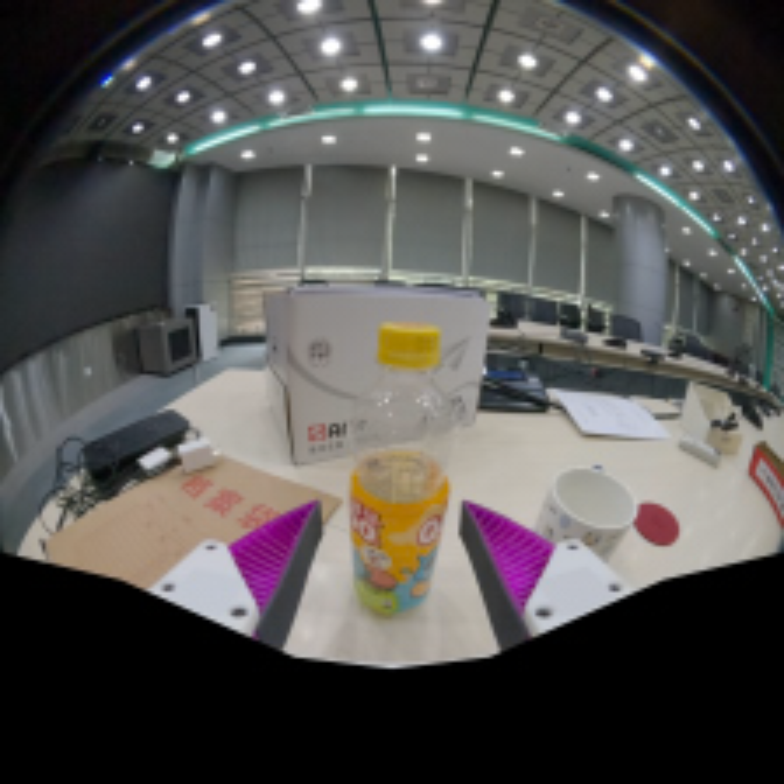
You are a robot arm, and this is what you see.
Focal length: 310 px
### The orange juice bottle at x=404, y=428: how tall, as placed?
It stands 0.209 metres high.

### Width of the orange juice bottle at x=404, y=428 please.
Best guess: 0.047 metres.

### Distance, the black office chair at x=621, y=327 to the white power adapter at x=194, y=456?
It comes to 4.029 metres.

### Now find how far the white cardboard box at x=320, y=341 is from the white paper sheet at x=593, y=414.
0.573 metres

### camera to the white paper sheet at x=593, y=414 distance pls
0.559 metres from the camera.

